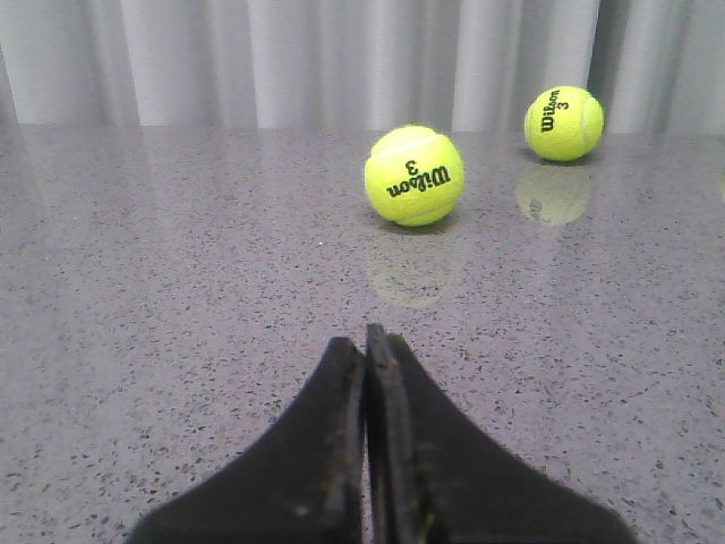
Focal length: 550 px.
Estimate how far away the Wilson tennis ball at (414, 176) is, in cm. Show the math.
Real span ≈ 6.6 cm
Endpoints: (414, 126), (414, 226)
Span in the image = 226 - 126 = 100 px
Distance = focal length * real span / span in the image = 550 * 6.6 / 100 = 36.3 cm
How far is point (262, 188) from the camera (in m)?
0.465
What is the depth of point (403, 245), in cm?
36.0
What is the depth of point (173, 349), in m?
0.260
